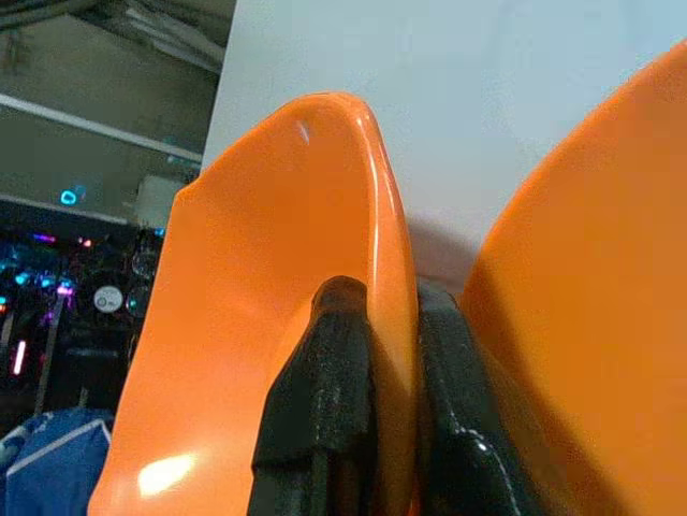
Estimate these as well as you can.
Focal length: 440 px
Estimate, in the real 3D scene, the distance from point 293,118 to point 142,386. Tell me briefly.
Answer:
Around 16.6 cm, point to point.
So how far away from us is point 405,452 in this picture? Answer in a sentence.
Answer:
I'd say 6.3 cm.
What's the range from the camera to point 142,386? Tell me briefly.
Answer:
22.5 cm or so.
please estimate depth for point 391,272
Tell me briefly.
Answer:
Estimated at 7.6 cm.
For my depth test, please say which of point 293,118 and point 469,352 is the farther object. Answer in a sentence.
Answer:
My answer is point 293,118.
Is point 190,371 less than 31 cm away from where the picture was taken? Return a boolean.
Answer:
True
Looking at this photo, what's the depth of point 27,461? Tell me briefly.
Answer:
Depth: 57.6 cm.
